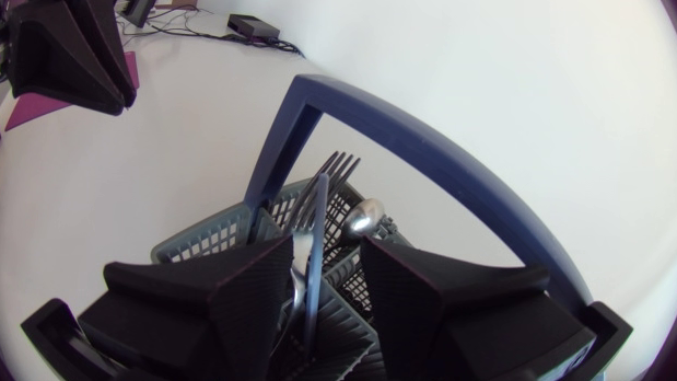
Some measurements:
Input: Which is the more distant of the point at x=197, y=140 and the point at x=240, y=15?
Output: the point at x=240, y=15
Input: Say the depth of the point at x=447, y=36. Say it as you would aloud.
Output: four hundred seventy-six millimetres
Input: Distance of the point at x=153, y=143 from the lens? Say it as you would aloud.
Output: two hundred seventy-nine millimetres
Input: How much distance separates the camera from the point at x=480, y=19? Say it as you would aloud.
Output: four hundred five millimetres
